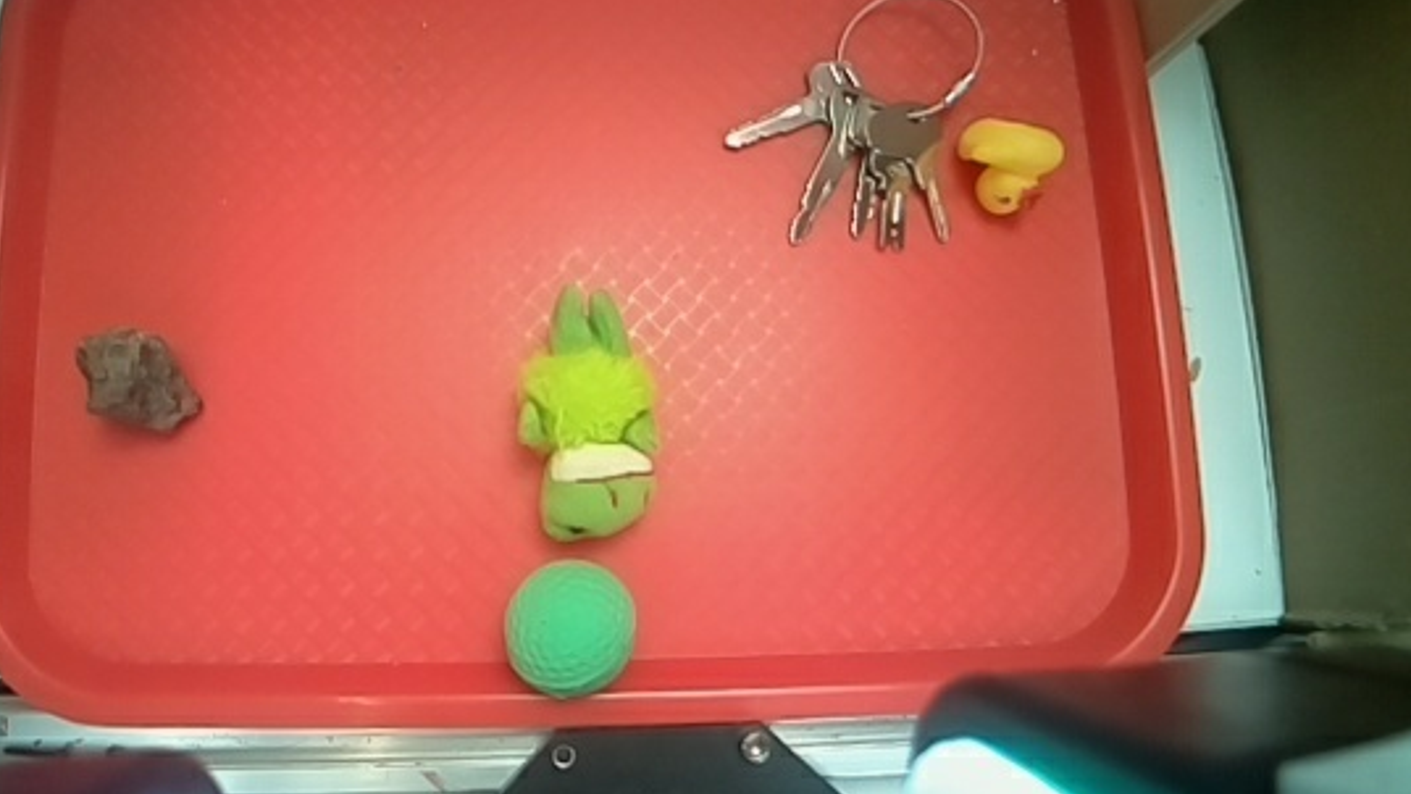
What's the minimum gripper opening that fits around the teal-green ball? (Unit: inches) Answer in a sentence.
A gripper closing on the teal-green ball needs an opening of about 1.5 inches.
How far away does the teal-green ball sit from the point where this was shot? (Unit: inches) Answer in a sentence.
From the viewpoint of this photo, the teal-green ball is 10.0 inches away.
